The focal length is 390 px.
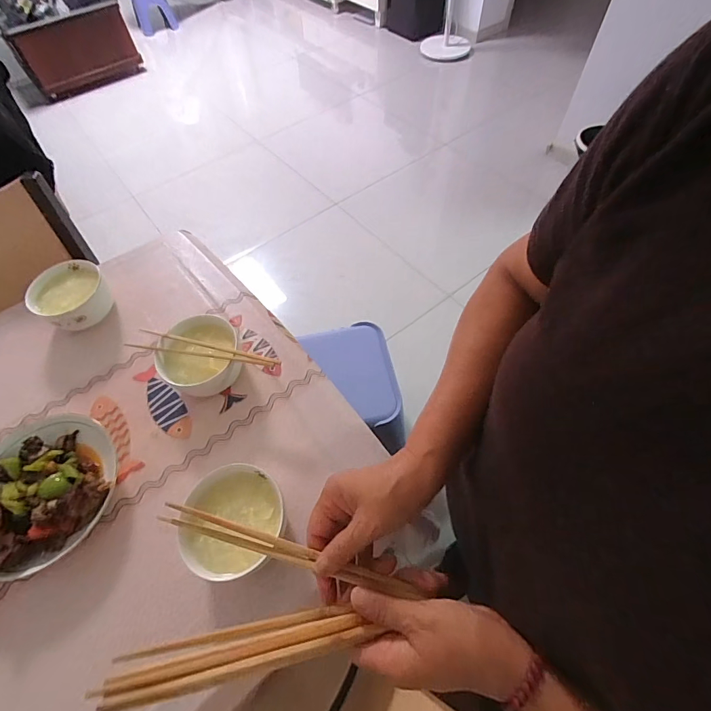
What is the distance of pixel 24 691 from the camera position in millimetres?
444

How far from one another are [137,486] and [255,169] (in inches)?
72.59

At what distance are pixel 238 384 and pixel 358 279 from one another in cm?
105.8

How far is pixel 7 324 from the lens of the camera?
633 mm

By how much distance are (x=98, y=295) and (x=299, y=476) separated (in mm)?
489

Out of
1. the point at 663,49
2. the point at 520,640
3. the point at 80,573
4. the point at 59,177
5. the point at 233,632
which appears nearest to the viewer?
the point at 520,640

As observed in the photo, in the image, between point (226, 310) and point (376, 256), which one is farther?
point (376, 256)

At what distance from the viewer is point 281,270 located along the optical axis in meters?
1.712

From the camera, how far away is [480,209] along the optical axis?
7.174ft

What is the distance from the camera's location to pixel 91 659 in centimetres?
46.1

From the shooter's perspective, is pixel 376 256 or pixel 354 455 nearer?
pixel 354 455

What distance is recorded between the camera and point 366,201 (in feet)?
6.393

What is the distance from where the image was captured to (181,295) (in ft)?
2.328

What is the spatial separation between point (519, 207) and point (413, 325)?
1228mm

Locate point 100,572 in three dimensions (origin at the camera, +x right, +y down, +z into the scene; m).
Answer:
(-0.321, 0.272, 0.498)

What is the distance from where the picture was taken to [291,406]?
60.1 centimetres

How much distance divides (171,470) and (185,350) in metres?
0.171

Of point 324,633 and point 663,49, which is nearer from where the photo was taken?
point 324,633

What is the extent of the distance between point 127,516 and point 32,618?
5.60 inches

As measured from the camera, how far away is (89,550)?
504mm

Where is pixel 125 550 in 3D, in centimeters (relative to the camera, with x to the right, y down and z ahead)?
(-29.6, 24.9, 50.6)

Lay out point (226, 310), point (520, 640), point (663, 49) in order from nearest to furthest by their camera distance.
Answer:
1. point (520, 640)
2. point (226, 310)
3. point (663, 49)

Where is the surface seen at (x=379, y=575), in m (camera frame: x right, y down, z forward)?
(0.019, 0.174, 0.320)
